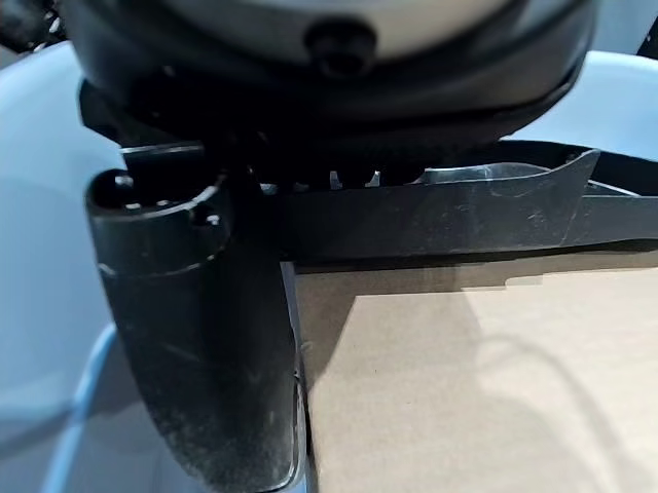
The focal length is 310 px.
1. Work out how far point (280,22) is from the camera's viewpoint. Report lengths in mm.
41 mm
2. Does point (435,378) lie beyond 50 mm of the camera? Yes or no?
yes
3. point (349,363) or point (229,314) nearer to camera
point (229,314)
